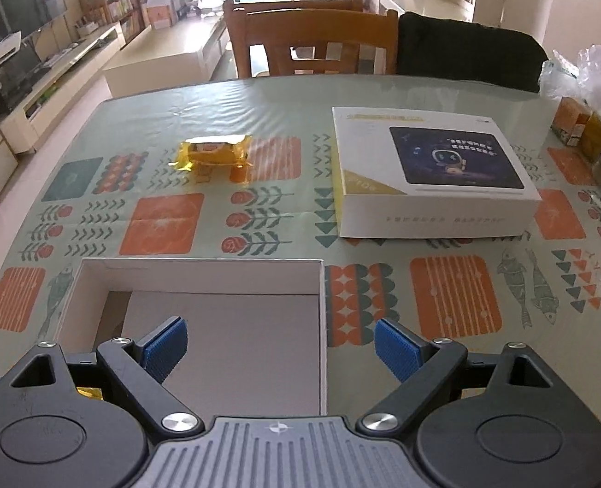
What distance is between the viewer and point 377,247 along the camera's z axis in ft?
1.287

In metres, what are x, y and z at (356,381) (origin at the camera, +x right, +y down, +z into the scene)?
(0.053, 0.129, 0.301)

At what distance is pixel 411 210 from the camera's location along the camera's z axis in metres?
0.358

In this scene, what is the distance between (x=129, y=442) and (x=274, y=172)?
0.449 m

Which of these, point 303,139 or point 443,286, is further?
point 303,139

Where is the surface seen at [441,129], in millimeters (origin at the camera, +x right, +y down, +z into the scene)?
(191, -152, 415)

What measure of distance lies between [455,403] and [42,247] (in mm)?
540

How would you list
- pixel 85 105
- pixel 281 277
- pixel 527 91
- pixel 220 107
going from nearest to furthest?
pixel 281 277, pixel 220 107, pixel 527 91, pixel 85 105

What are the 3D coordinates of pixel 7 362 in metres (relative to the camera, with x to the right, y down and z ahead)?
(-0.366, 0.153, 0.293)

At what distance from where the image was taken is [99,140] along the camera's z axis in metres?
0.558

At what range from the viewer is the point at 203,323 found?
1.076 ft

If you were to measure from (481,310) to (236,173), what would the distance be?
1.210ft

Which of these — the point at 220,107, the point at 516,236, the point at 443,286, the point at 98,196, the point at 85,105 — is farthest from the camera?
the point at 85,105

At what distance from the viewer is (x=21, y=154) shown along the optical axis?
1.900 m

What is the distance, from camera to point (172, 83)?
1.970 m

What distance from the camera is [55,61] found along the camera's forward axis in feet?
7.119

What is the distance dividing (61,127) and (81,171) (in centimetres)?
227.4

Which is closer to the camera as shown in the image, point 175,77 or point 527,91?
point 527,91

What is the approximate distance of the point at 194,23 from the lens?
2.211 meters

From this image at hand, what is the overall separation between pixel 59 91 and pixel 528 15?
308.9cm

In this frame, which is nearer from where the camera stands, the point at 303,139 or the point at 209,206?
the point at 209,206

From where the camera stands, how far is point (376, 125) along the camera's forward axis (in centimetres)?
42.0

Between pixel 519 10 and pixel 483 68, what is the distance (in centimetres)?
65.3
